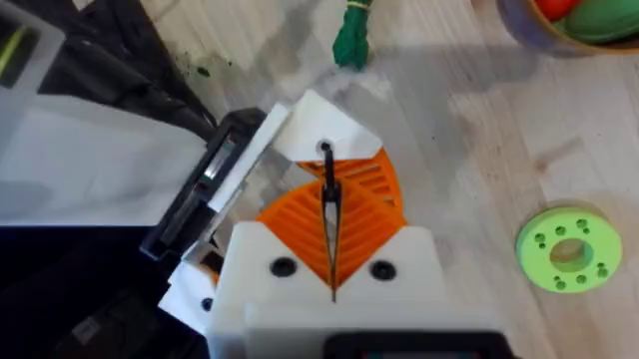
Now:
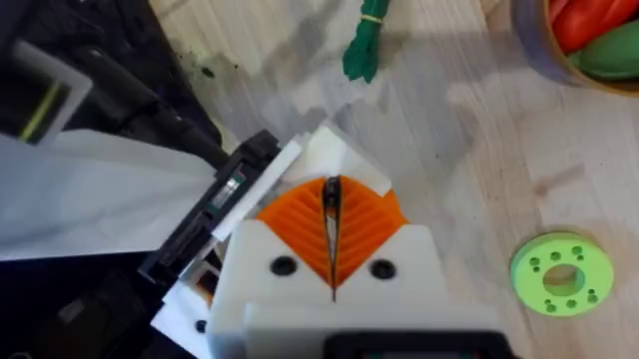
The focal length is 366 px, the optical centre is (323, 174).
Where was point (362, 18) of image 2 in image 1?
[348, 5]
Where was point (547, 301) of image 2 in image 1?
[556, 278]
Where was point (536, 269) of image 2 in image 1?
[542, 246]
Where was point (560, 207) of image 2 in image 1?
[561, 182]
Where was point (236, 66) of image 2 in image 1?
[230, 63]
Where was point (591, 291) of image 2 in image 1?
[600, 265]
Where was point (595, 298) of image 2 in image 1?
[605, 272]
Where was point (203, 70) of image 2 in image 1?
[198, 70]
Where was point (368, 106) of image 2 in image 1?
[361, 92]
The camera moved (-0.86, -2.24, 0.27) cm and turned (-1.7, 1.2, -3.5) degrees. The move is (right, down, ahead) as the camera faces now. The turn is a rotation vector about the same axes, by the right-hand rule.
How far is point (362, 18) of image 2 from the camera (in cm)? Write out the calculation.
Same point in image 1: (348, 5)
Lens distortion: small
Without the rotation = (348, 5) rotated by (1.7, -1.2, 3.5) degrees = (351, -6)
Parallax in y = -6 - 18 = -24 px
Pixels from centre = -6 - 174 = -180 px
Depth = (focal length * move down - pixels from centre * move ahead) / parallax = (366 * (-2.24) - (-180) * 0.27) / (-24) = (-819.84 - (-48.6)) / (-24) = -771.24 / (-24) = 32.1 cm
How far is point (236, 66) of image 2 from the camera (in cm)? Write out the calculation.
Same point in image 1: (230, 63)
Lens distortion: small
Without the rotation = (230, 63) rotated by (1.7, -1.2, 3.5) degrees = (228, 45)
Parallax in y = 45 - 66 = -21 px
Pixels from centre = 45 - 174 = -129 px
Depth = (focal length * move down - pixels from centre * move ahead) / parallax = (366 * (-2.24) - (-129) * 0.27) / (-21) = (-819.84 - (-34.83)) / (-21) = -785.01 / (-21) = 37.4 cm
